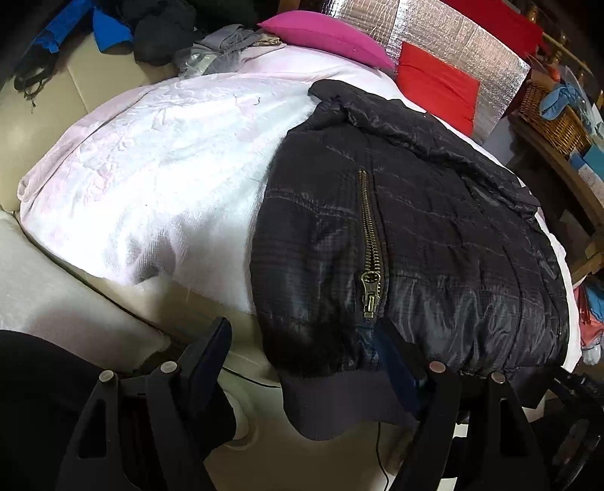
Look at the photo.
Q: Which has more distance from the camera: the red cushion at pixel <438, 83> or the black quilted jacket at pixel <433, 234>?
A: I think the red cushion.
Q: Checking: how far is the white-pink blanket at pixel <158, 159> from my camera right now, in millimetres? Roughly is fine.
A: Estimated at 207 millimetres.
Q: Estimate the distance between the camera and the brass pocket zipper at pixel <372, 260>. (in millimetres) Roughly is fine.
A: 154 millimetres, roughly.
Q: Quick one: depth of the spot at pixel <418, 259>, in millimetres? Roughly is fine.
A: It's about 159 millimetres away.
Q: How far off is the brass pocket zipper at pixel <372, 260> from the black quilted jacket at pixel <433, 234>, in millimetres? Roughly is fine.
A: 77 millimetres
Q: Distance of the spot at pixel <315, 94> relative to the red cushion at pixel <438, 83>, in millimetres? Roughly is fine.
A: That's roughly 753 millimetres.
